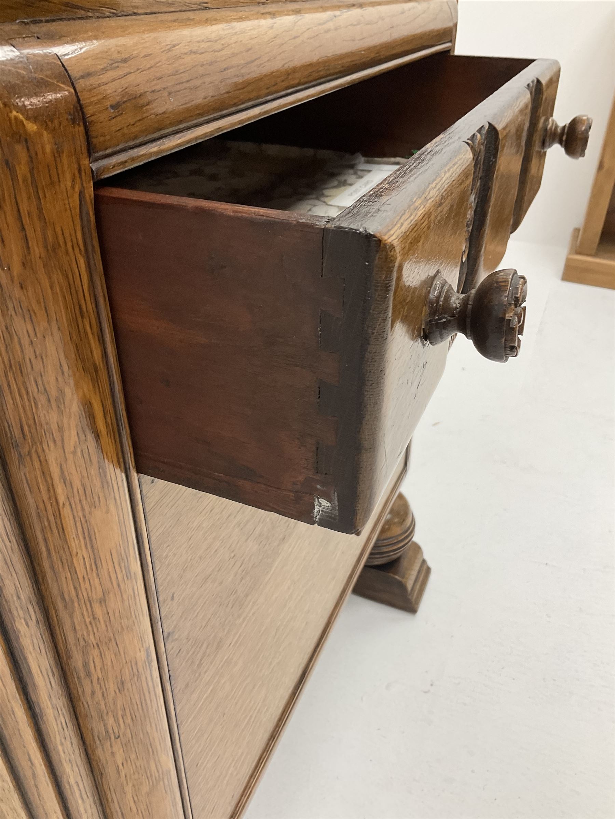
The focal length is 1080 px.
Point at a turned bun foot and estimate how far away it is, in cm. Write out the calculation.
Position in the image: (395, 563)
Edges: (391, 605), (400, 492)
Size in pixels = √((400 − 391)² + (605 − 492)²) = 113 px
Real size ≈ 12.3 cm
Depth = focal length × real size ÷ size in pixels = 1080 × 12.3 ÷ 113 = 117.6 cm
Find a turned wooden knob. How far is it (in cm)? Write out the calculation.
Position in the image: (480, 314)
Edges: (426, 313), (525, 314)
Size in pixels = √((525 − 426)² + (314 − 313)²) = 99 px
Real size ≈ 4.2 cm
Depth = focal length × real size ÷ size in pixels = 1080 × 4.2 ÷ 99 = 45.8 cm
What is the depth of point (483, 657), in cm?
111.0
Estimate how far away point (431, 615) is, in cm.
117.4
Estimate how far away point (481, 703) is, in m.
1.05
